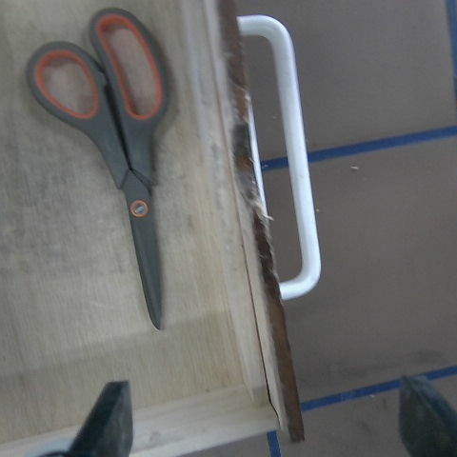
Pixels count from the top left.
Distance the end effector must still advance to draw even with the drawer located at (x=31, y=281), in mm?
116 millimetres
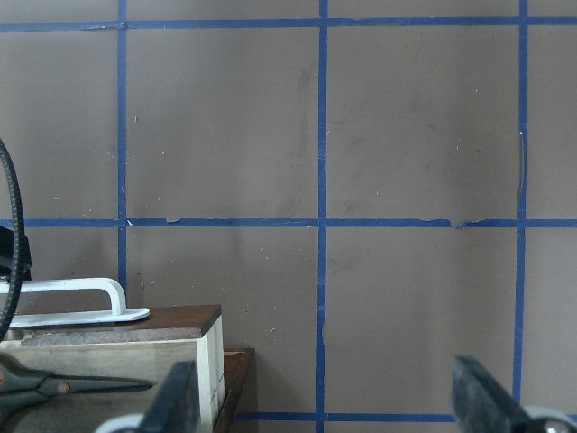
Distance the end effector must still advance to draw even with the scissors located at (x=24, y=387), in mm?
158 millimetres
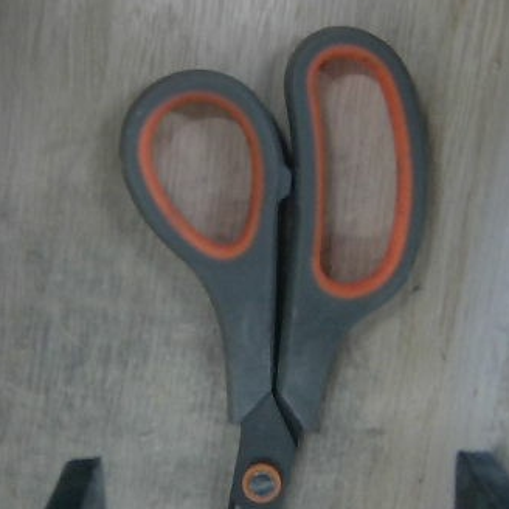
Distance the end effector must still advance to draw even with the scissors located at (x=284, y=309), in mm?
31 millimetres
